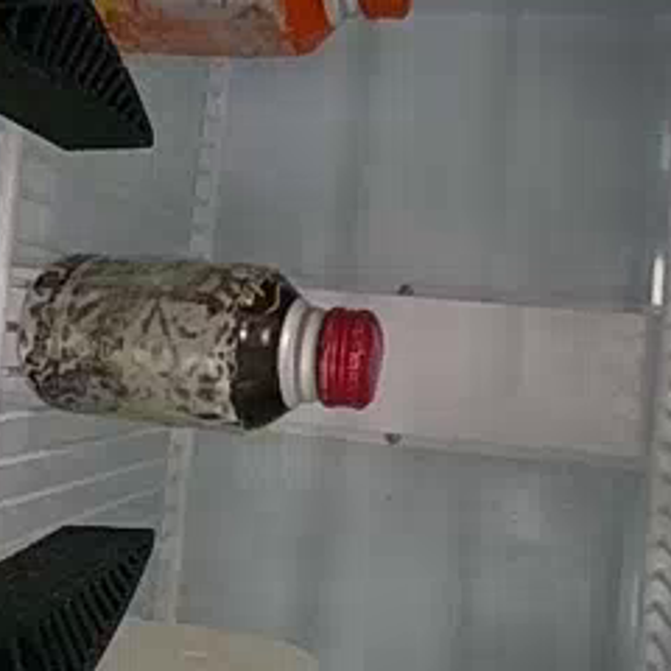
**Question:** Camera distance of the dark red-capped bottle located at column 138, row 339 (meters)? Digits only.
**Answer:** 0.209

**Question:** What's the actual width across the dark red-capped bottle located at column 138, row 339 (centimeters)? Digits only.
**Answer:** 5.9

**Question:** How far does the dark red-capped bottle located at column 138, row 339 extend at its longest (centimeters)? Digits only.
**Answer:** 12.9

